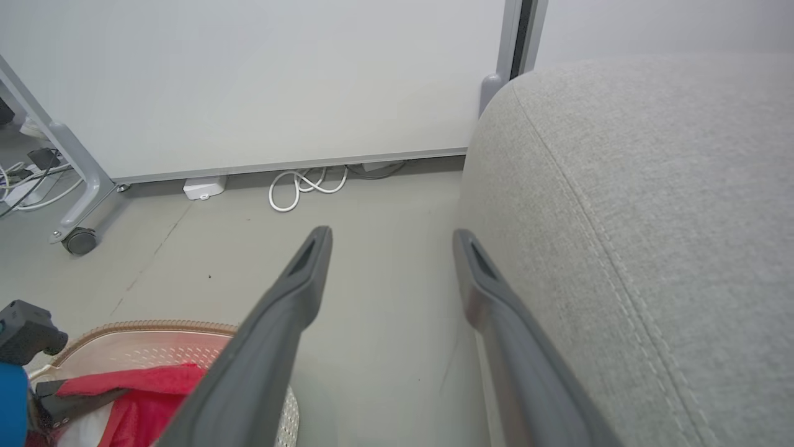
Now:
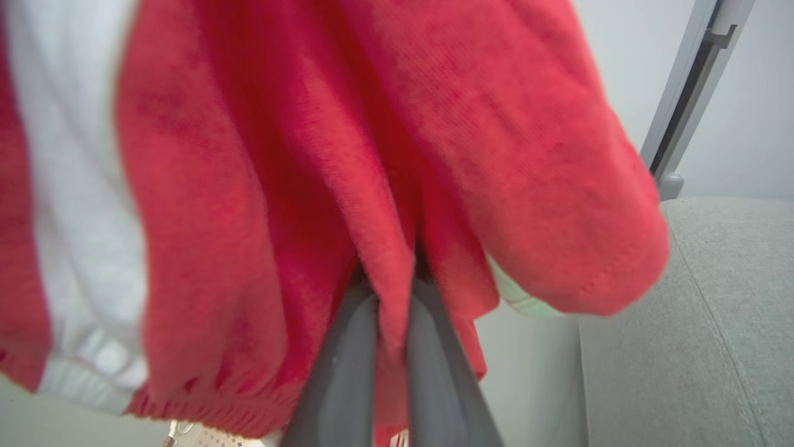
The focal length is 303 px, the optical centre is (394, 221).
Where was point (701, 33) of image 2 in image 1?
out of view
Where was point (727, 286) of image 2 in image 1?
[567, 127]
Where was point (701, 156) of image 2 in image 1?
[557, 47]
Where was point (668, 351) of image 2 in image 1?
[518, 211]
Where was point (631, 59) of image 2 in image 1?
out of view
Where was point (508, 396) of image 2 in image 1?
[413, 322]
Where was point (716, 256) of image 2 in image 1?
[556, 105]
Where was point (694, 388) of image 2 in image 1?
[543, 238]
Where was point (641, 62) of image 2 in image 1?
out of view
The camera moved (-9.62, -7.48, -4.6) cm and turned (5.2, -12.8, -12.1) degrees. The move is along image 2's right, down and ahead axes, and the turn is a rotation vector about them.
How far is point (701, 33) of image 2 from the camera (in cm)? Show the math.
In image 1: out of view, so can't triangulate
Depth by eye ≈ 43.5 cm
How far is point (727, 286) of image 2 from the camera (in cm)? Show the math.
In image 1: (567, 127)
Lens distortion: too large to triangulate
Depth by eye ≈ 24.6 cm
